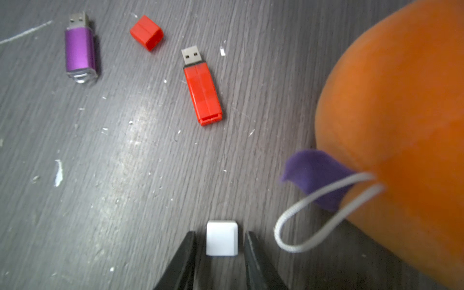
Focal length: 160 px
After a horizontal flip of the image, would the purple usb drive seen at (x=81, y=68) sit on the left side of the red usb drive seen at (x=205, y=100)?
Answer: no
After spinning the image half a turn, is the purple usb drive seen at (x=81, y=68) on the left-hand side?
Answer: no
